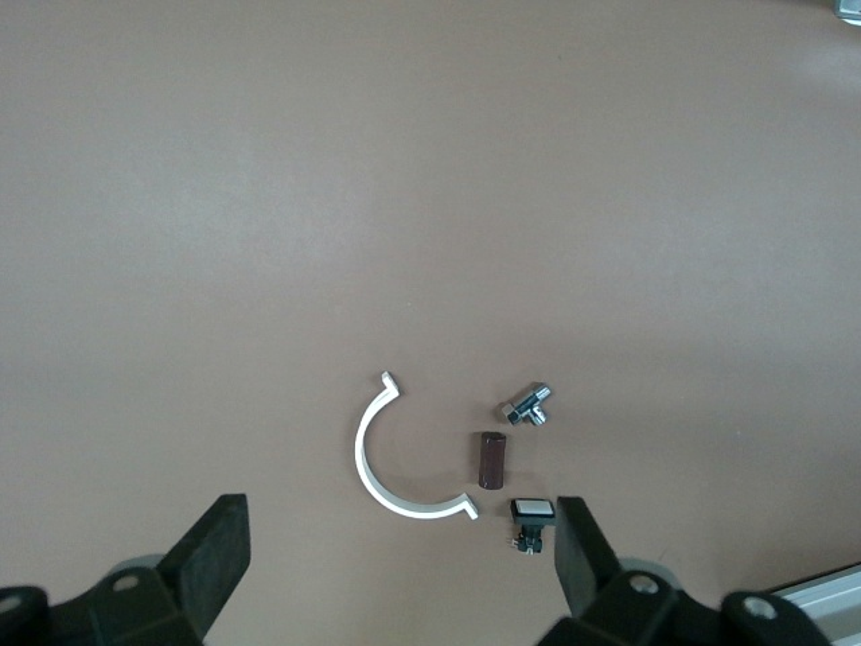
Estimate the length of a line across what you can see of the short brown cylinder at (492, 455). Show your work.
Physical size ~ 6.5 cm
Endpoints: (491, 489), (493, 432)
Size in the image = sqrt((493 - 491)**2 + (489 - 432)**2) = 57 px
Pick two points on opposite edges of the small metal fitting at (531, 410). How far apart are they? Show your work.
Physical size ~ 4.0 cm
Endpoints: (522, 395), (540, 424)
Size in the image = sqrt((540 - 522)**2 + (424 - 395)**2) = 34 px
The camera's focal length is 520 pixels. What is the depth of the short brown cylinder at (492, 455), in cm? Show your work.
Depth = focal length * physical size / size in the image = 520 * 6.5 / 57 = 59.3 cm
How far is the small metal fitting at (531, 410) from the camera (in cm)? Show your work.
Depth = focal length * physical size / size in the image = 520 * 4.0 / 34 = 61.2 cm
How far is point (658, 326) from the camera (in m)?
0.610
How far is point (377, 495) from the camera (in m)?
0.599
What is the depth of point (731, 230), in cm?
60.0
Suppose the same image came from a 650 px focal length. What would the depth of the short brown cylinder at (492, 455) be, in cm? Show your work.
Depth = focal length * physical size / size in the image = 650 * 6.5 / 57 = 74.1 cm
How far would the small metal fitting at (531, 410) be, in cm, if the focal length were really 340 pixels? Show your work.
Depth = focal length * physical size / size in the image = 340 * 4.0 / 34 = 40.0 cm
